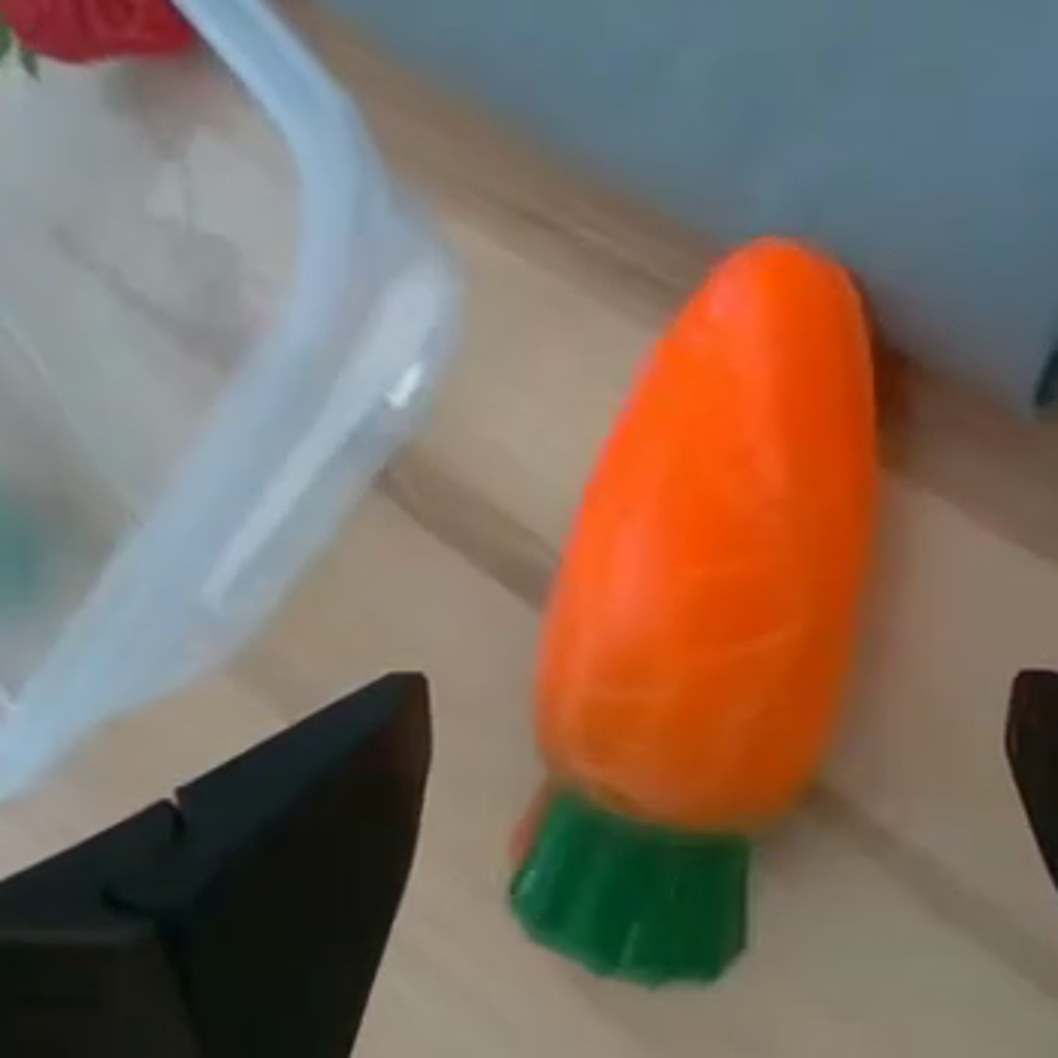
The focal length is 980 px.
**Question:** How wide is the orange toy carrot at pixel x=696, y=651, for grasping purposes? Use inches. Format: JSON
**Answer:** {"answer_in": 1.4}

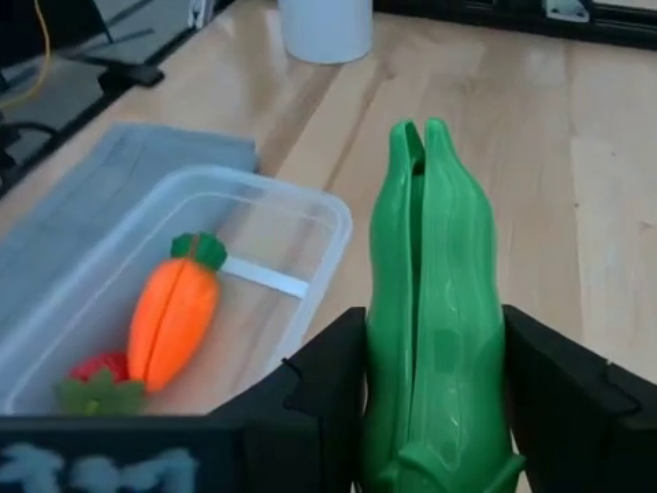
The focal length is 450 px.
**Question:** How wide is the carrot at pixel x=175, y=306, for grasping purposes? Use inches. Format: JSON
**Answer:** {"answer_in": 1.5}

